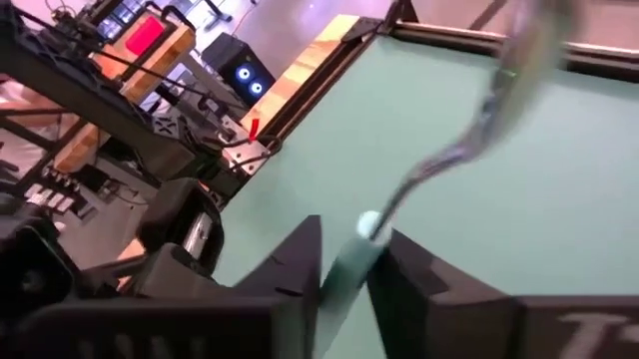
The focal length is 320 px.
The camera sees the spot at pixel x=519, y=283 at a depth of 27.9 cm.
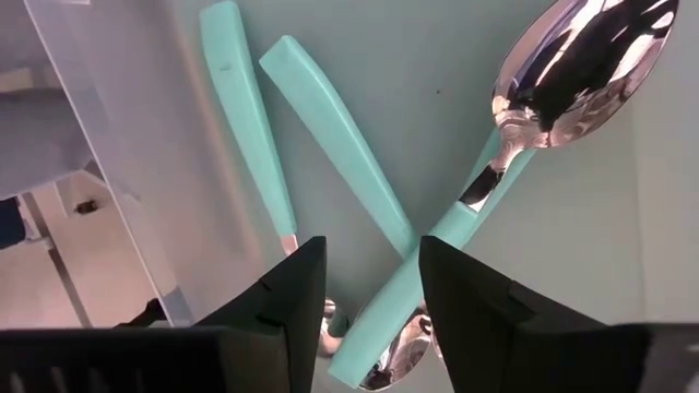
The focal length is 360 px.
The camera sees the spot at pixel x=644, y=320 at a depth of 14.5 cm.
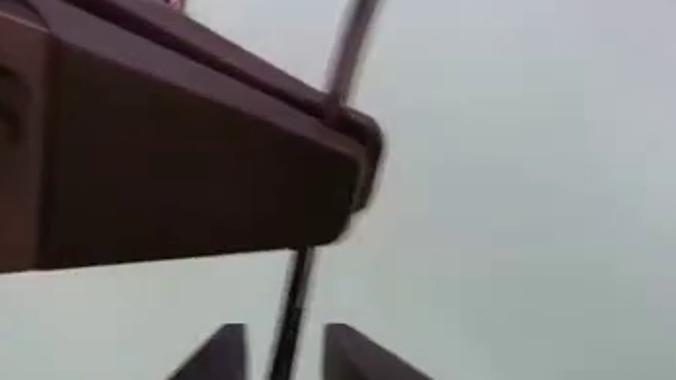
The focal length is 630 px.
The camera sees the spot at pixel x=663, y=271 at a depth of 22.6 cm.
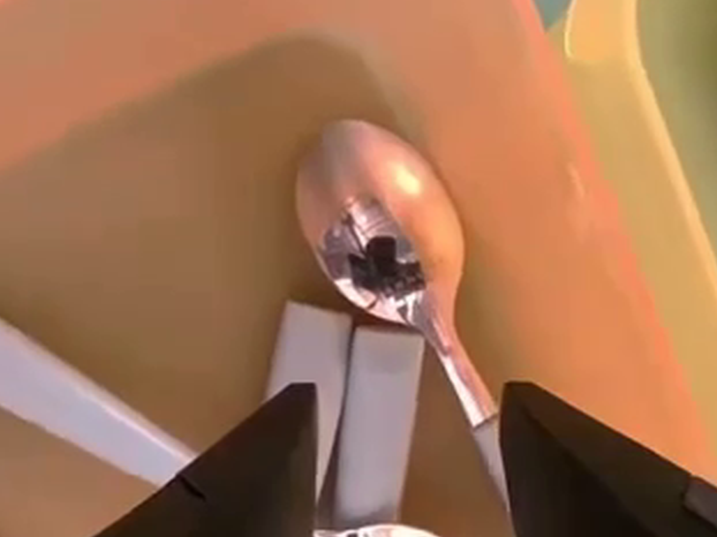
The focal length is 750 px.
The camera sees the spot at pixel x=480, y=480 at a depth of 16.3 cm.
